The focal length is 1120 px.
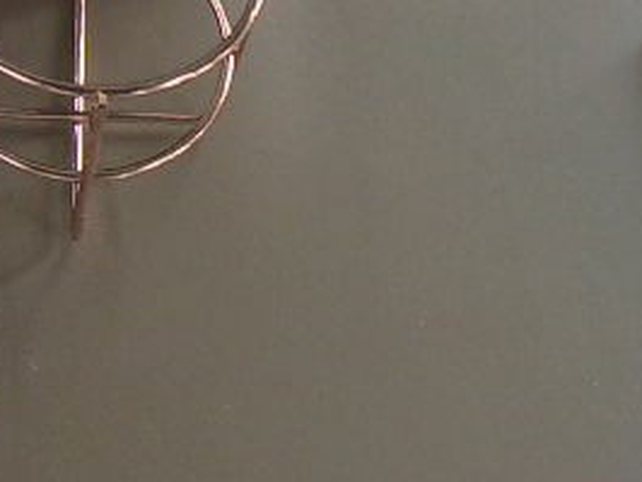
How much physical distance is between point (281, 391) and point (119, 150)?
0.099m

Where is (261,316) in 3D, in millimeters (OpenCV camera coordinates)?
(-20, 25, 386)

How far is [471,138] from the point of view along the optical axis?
1.401 feet

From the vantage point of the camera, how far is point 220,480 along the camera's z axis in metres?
0.367

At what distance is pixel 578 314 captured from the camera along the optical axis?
41.6 cm

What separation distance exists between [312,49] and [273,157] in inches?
1.87

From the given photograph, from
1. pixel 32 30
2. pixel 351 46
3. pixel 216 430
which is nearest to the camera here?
pixel 216 430

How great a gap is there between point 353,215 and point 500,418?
0.089m

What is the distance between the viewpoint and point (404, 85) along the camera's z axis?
0.427 metres

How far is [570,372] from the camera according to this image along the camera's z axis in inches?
16.06

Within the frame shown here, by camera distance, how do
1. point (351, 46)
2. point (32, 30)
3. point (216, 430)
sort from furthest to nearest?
point (351, 46)
point (32, 30)
point (216, 430)

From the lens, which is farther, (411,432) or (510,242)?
(510,242)

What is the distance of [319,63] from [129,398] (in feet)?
0.463

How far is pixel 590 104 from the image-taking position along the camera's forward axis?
445mm

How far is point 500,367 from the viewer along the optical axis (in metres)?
0.402

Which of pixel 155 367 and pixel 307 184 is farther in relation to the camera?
pixel 307 184

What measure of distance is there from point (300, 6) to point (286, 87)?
0.036 meters

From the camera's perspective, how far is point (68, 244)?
378 mm

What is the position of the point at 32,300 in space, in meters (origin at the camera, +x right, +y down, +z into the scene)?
(-0.091, 0.018, 0.370)

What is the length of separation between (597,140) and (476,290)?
86mm

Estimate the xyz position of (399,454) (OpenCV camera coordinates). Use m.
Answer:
(0.027, 0.072, 0.383)

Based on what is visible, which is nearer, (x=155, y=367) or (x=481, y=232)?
(x=155, y=367)

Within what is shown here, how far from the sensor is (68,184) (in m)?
0.384
